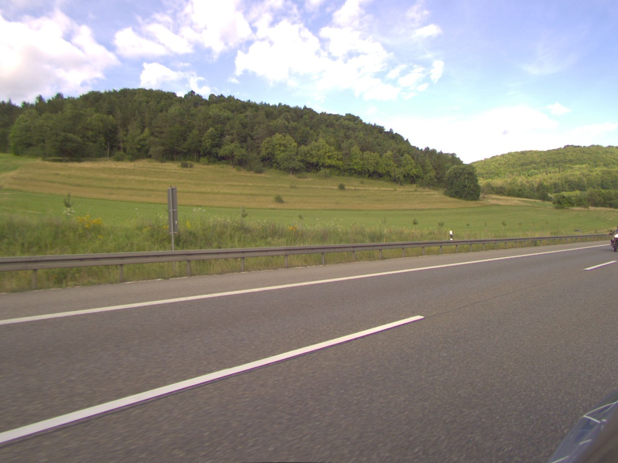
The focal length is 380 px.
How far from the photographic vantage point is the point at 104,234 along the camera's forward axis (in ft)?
48.7

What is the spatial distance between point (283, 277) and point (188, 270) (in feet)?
12.4

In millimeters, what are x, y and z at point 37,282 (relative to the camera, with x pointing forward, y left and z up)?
(9455, 6944, -1255)

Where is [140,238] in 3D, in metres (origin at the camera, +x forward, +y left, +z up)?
(15.24, 6.87, -0.27)

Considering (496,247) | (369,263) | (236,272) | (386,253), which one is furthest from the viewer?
(496,247)

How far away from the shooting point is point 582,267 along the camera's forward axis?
15180 millimetres

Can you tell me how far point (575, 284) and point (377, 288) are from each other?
5426mm

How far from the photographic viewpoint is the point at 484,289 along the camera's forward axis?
9482 millimetres

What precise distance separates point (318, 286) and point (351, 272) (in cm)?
317

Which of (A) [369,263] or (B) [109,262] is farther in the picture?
(A) [369,263]

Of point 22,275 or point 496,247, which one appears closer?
point 22,275

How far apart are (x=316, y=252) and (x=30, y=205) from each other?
54587 mm

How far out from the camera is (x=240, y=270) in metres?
12.8

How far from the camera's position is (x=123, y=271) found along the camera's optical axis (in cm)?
1212

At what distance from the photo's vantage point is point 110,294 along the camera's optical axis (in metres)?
7.95

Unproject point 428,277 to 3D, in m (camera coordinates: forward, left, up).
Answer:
(11.47, -3.48, -1.30)

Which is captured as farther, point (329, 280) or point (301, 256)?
point (301, 256)

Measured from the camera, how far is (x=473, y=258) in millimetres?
18767

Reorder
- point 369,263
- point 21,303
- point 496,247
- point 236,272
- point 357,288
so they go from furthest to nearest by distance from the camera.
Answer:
point 496,247
point 369,263
point 236,272
point 357,288
point 21,303

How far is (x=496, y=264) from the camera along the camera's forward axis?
1548cm

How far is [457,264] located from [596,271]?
4.31 m

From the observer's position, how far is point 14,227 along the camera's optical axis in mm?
13392

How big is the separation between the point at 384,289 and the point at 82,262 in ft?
24.7
